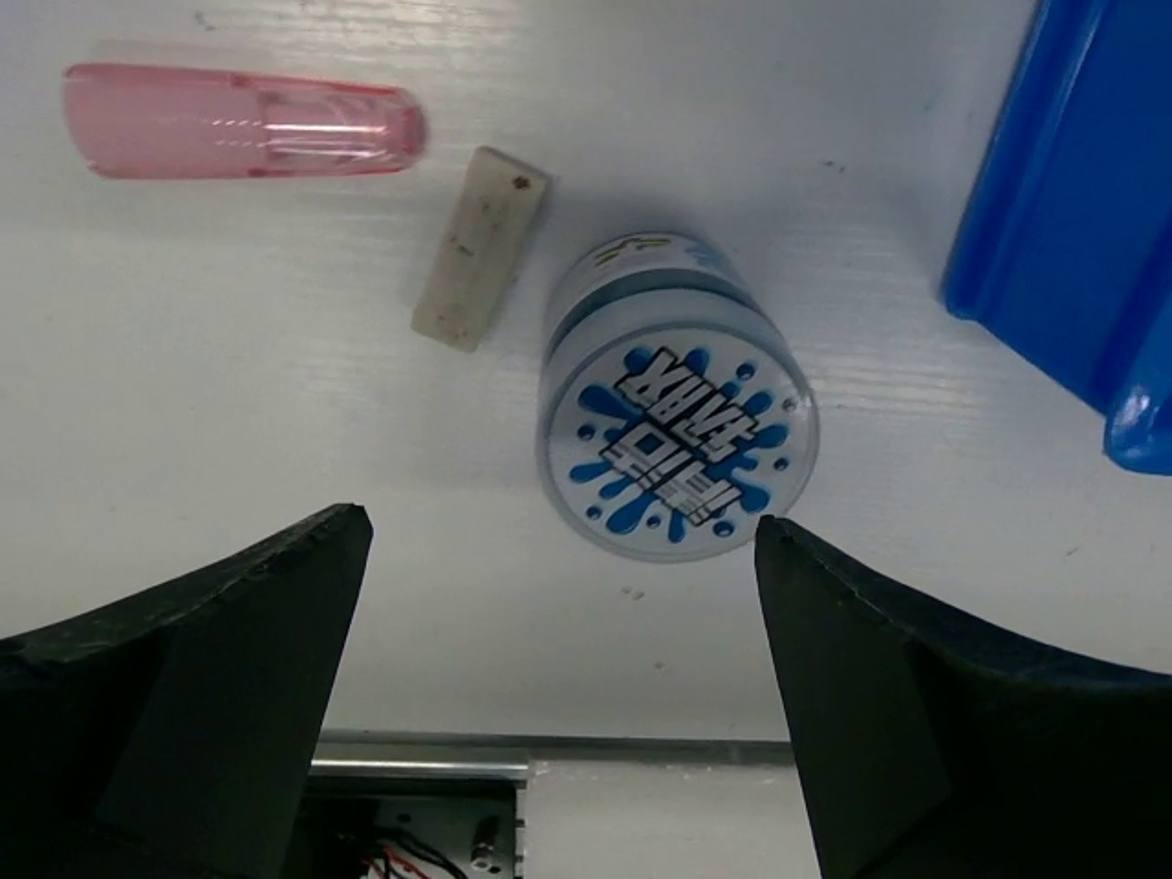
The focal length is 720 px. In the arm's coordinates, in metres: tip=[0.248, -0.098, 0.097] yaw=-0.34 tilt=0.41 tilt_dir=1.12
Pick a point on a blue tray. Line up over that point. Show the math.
Blue tray: at (1059, 264)
Spot straight below the gripper: (556, 484)
Offset right in the picture ≈ 0.114 m
Offset up in the picture ≈ 0.046 m
Picture right, in the arm's axes = (cos(yaw), sin(yaw)) = (cos(-0.34), sin(-0.34)) = (0.943, -0.333)
Picture up, in the arm's axes = (-sin(yaw), cos(yaw)) = (0.333, 0.943)
Move = offset right × picture right + offset up × picture up = 0.114 × (0.943, -0.333) + 0.046 × (0.333, 0.943) = (0.123, 0.005) m
Target = tip + move = (0.248, -0.098) + (0.123, 0.005) = (0.371, -0.093) m
Length of the move = √(0.123² + 0.005²) = 0.123 m
Lined up before the move (within 0.02 m)? 0.123 ≥ 0.02, so no
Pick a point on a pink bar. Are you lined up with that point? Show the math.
Pink bar: at (143, 123)
Spot straight below the gripper: (556, 484)
Offset right in the picture ≈ -0.103 m
Offset up in the picture ≈ 0.074 m
Picture right, in the arm's axes = (cos(yaw), sin(yaw)) = (cos(-0.34), sin(-0.34)) = (0.943, -0.333)
Picture up, in the arm's axes = (-sin(yaw), cos(yaw)) = (0.333, 0.943)
Move = offset right × picture right + offset up × picture up = -0.103 × (0.943, -0.333) + 0.074 × (0.333, 0.943) = (-0.072, 0.104) m
Target = tip + move = (0.248, -0.098) + (-0.072, 0.104) = (0.176, 0.006) m
Length of the move = √((-0.072)² + 0.104²) = 0.126 m
Lined up (within 0.02 m)? 0.126 ≥ 0.02, so no
